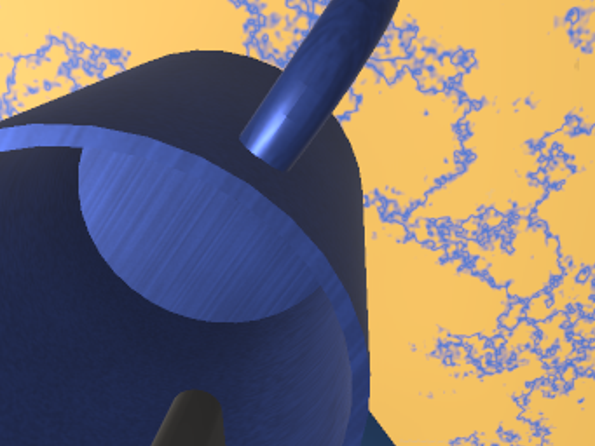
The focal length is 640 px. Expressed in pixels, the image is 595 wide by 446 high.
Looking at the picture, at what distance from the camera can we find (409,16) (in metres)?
0.175

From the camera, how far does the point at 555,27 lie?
17.2 centimetres

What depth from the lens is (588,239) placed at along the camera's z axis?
0.631ft

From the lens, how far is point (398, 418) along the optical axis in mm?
221

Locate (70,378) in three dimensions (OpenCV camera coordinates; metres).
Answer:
(-0.054, 0.038, 0.161)

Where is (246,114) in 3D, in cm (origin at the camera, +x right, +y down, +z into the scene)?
(-0.9, -2.0, 12.4)

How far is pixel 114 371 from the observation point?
0.172 meters

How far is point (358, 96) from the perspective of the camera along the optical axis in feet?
0.603

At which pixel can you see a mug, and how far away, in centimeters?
(121,295), 20.0 centimeters

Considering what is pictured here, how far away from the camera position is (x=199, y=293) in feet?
0.673

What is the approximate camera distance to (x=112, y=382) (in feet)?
0.552
